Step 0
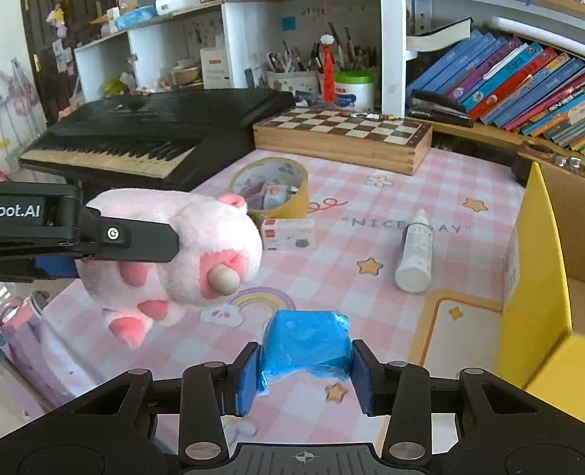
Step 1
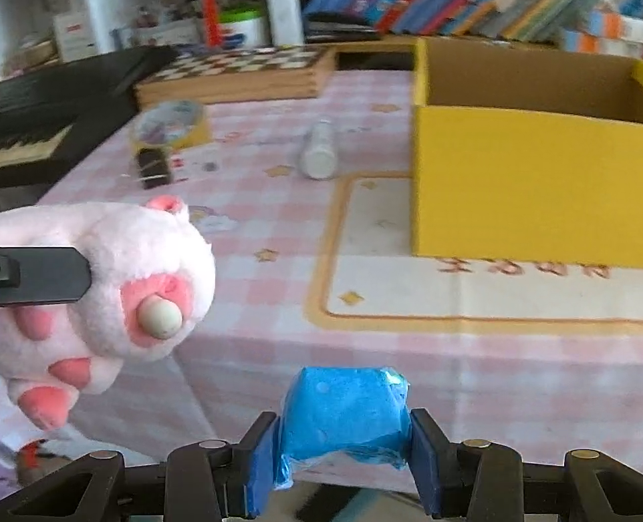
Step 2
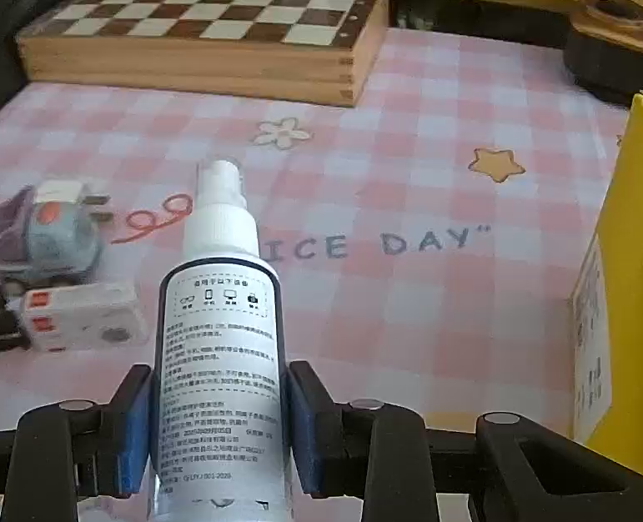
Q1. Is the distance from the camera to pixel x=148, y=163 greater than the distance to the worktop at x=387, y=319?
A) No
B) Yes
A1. B

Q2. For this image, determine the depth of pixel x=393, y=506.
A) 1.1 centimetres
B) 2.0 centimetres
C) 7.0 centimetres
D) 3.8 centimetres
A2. C

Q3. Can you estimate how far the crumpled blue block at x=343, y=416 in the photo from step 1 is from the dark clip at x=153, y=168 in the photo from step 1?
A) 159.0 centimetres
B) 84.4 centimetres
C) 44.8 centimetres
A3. C

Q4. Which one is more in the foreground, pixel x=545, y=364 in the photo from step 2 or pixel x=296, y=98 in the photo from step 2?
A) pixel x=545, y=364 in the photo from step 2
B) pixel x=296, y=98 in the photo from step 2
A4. A

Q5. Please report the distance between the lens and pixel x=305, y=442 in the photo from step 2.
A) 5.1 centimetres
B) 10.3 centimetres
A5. B

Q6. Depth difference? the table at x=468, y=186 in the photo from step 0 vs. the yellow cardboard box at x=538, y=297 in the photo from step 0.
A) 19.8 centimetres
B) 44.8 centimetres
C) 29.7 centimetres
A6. C

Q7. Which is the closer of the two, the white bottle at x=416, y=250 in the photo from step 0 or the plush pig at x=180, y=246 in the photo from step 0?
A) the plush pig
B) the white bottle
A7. A

